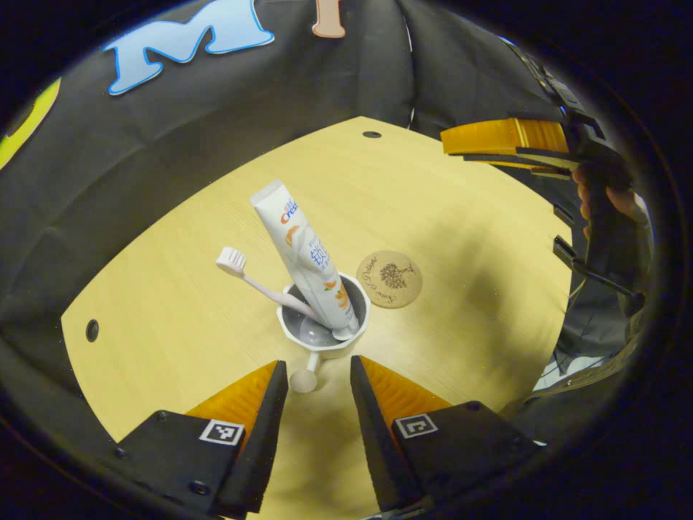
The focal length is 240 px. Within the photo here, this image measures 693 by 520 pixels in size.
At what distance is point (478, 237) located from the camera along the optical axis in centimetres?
37.5

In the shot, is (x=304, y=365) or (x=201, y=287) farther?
(x=201, y=287)

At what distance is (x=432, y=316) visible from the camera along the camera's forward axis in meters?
0.296

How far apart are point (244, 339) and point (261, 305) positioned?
0.196 feet

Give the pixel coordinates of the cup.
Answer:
(311, 332)

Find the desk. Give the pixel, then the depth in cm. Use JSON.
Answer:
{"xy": [188, 318], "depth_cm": 26.9}

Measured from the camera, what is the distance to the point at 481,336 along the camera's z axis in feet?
0.915

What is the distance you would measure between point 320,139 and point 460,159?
1.314ft

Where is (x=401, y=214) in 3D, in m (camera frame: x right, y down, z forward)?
(0.102, -0.091, 0.397)

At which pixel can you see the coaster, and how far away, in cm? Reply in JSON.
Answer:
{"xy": [389, 278], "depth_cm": 32.2}

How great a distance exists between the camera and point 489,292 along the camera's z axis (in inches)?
12.50

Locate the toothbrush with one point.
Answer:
(280, 297)

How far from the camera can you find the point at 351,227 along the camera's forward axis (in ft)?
1.233

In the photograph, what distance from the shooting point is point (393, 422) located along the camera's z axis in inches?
2.68

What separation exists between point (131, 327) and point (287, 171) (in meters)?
0.485

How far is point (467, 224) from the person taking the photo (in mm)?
390

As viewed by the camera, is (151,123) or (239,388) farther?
(151,123)

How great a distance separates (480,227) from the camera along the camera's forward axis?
387 mm

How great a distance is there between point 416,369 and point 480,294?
166mm

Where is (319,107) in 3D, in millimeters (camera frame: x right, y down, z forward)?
(-50, -484, 505)

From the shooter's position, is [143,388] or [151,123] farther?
[151,123]

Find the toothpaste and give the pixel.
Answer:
[307,256]
